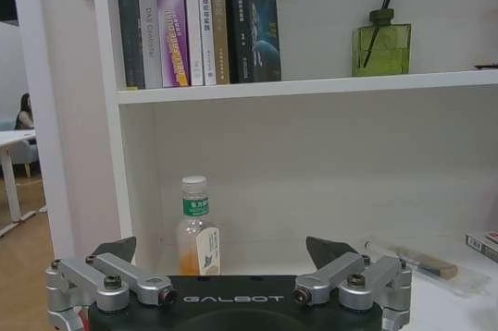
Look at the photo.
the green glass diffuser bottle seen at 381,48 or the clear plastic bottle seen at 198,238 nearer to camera the clear plastic bottle
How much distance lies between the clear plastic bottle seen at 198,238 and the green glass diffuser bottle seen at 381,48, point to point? about 17.8 inches
